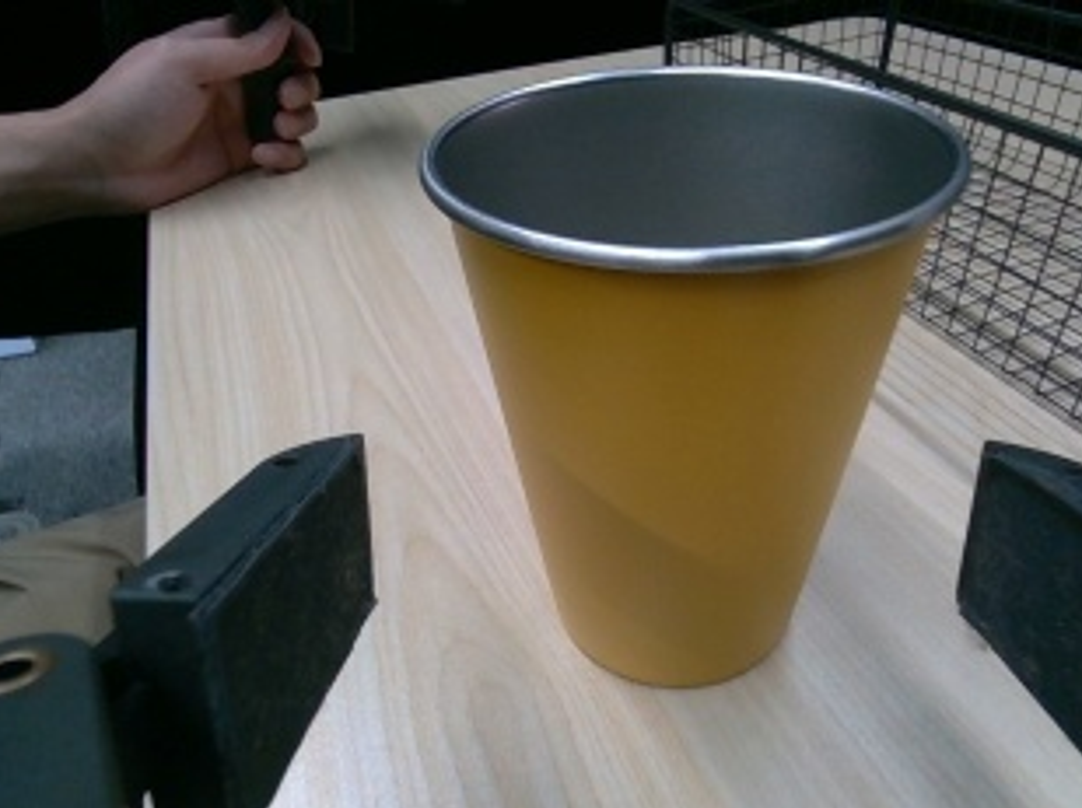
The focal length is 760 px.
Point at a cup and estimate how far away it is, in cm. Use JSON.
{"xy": [691, 208], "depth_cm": 16.7}
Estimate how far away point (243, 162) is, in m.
0.424
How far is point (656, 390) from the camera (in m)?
0.108
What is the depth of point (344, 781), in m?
0.156
